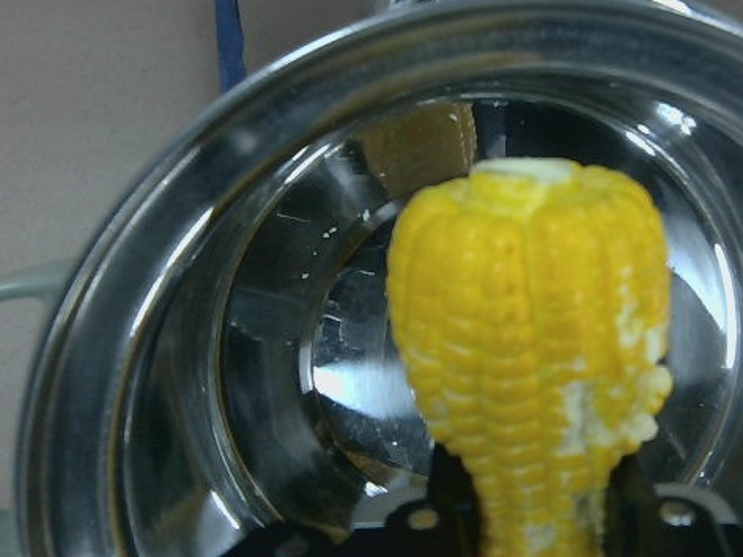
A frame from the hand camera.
Robot self-check: advance 5 centimetres in gripper direction; still short of the pot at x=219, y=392?
=> Yes
side-to-side offset of the corn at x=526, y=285 from fingertips
=> The off-center distance of the corn from the gripper centerline is 0.3 centimetres to the left.
How much left-right adjustment before the fingers are lined up with the pot?
=> In the left-right direction, the pot is displaced from the claw by 9.3 centimetres to the left.
How big a vertical shift, in the gripper's own frame, aims the gripper at the corn?
=> The tool-frame vertical offset from the gripper line to the corn comes out to 4.6 centimetres up.
